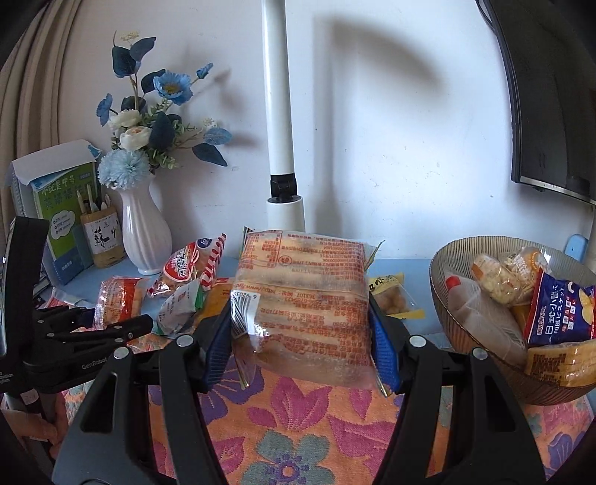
Judge whether pixel (155,194) lies more than 64 cm away from the camera.
nope

What's the camera depth reading for pixel (201,72) (cm)? Reply in plain English.
Somewhere near 26.0 cm.

i need the depth for pixel (305,419)
Use cm. Reply in plain English.
It's 13.3 cm away.

